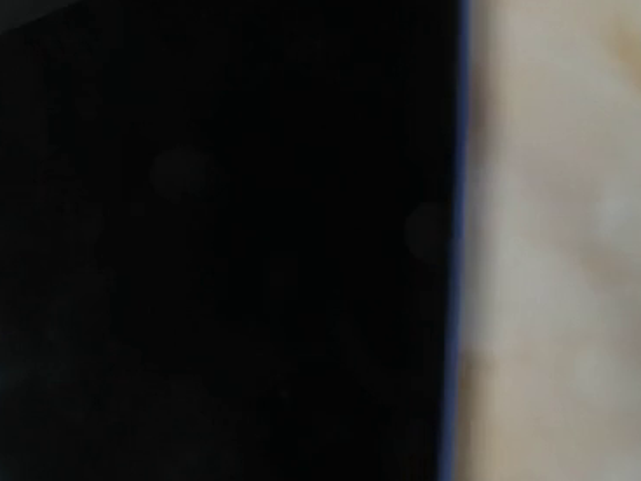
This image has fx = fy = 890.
[request] From the camera, how far is the blue-edged phone at pixel (183, 237)? (in centimetres)
[reply] 11.0
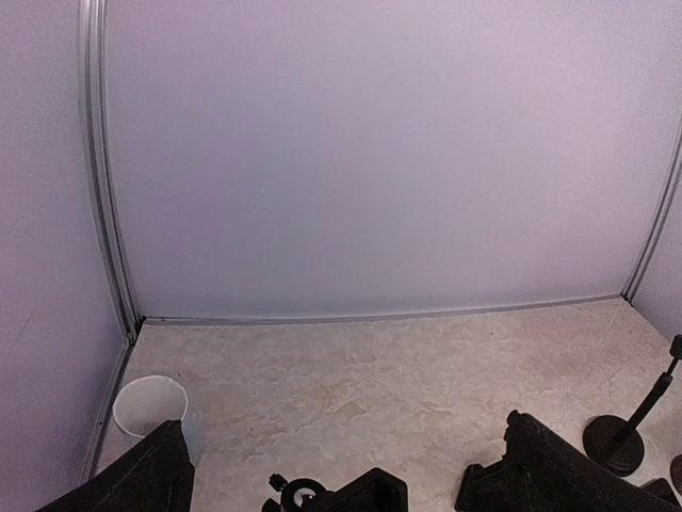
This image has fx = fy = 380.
[request] From the camera, how far is the white cup at pixel (148, 405)? (in centimetres)
[reply] 35.9
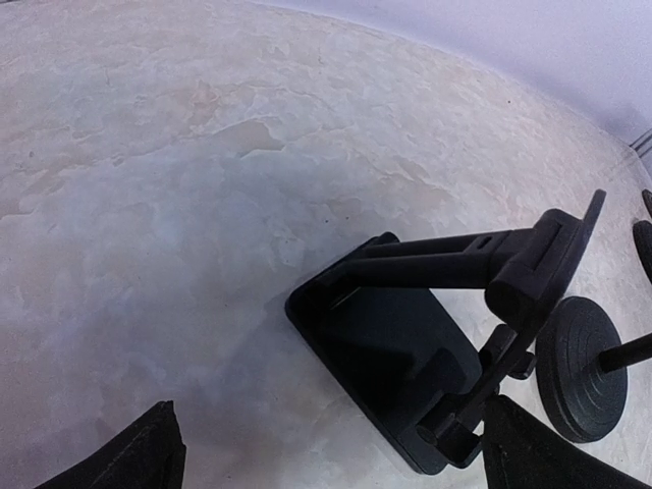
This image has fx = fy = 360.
[request] From the camera, how far is the folding stand at pixel (408, 351)? (in centimetres)
[reply] 17.3
